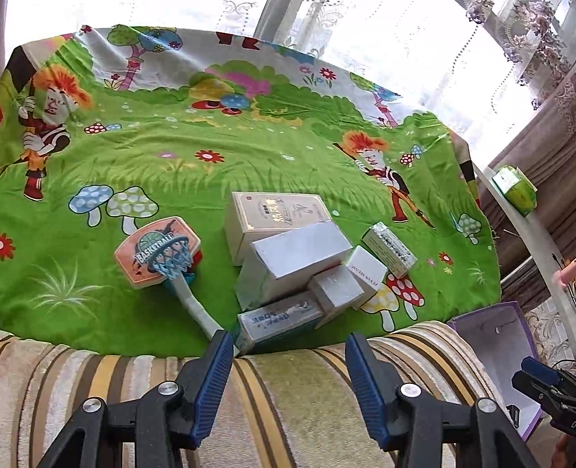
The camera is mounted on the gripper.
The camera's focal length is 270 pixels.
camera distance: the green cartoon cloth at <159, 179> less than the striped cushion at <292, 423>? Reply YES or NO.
NO.
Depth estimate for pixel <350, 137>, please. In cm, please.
55.8 cm.
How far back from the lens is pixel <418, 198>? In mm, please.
506 mm.
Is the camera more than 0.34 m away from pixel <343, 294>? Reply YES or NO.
NO.
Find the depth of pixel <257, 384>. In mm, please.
139 mm.
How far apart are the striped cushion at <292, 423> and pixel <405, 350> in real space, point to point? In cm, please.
12.5 cm.
